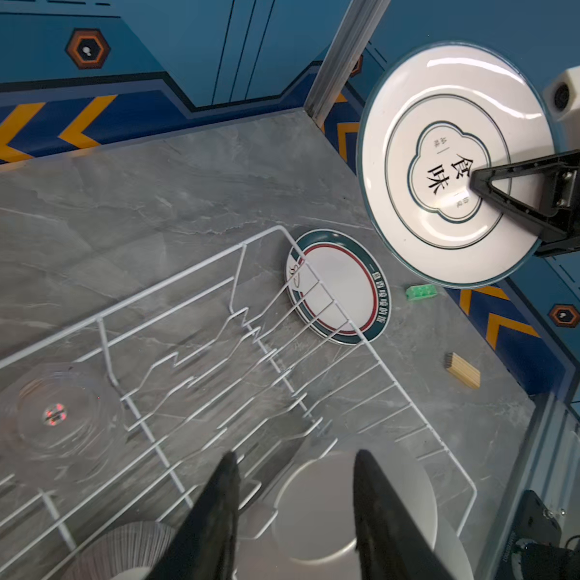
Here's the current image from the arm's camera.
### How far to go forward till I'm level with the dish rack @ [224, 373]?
239mm.

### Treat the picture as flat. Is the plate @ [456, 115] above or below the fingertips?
Above.

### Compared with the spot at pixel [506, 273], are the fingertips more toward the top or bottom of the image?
Bottom.

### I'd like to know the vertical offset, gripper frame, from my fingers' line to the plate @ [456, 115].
84mm up.

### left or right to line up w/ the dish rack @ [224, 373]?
Left.

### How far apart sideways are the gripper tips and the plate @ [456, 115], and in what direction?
131mm to the right.

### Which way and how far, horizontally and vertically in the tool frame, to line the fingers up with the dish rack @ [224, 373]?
84mm to the left; 172mm down.

